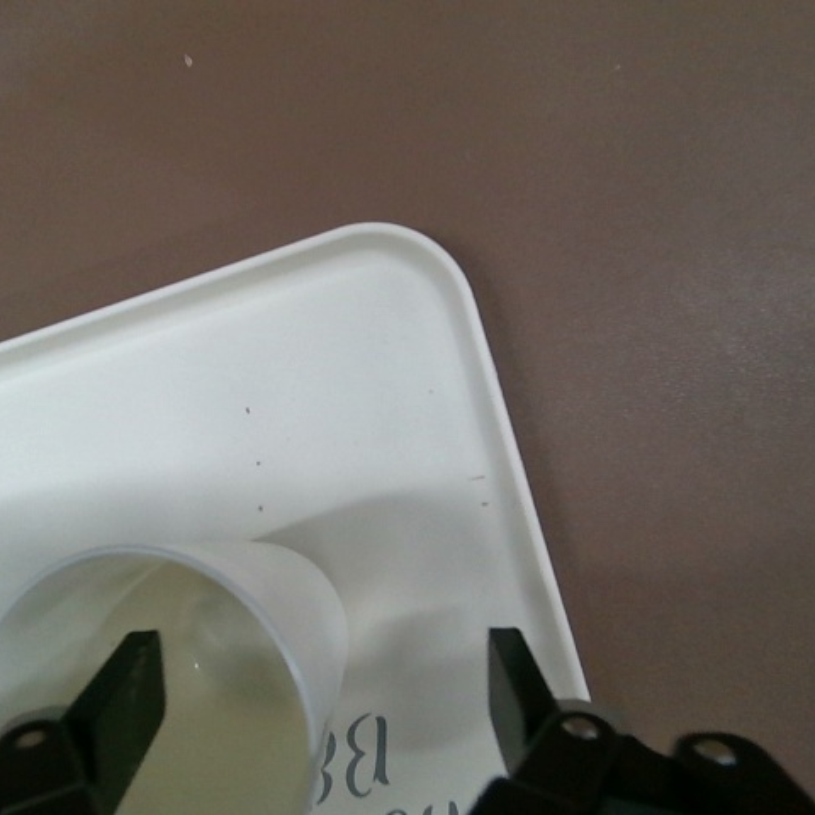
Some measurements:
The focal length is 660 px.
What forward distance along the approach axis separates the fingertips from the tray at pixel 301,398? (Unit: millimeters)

The tray at pixel 301,398: 58 mm.

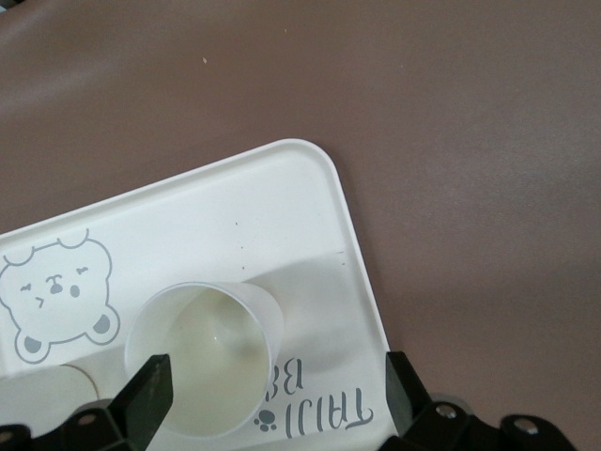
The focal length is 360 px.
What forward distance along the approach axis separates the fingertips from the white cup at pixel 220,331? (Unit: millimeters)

The white cup at pixel 220,331: 97 mm.

